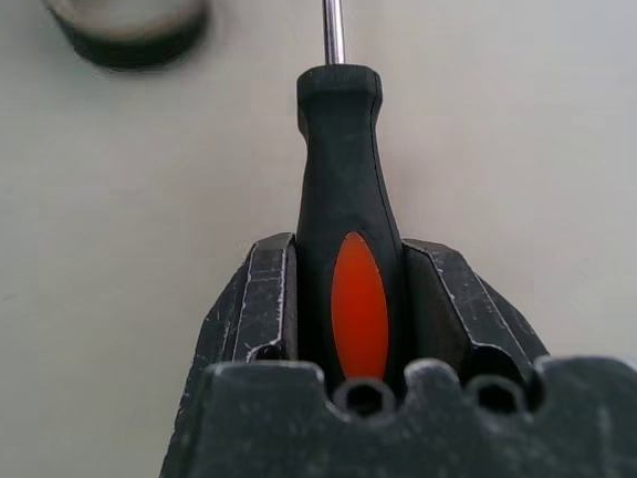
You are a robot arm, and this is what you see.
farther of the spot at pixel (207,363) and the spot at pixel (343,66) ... spot at pixel (343,66)
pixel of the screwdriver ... (341,197)
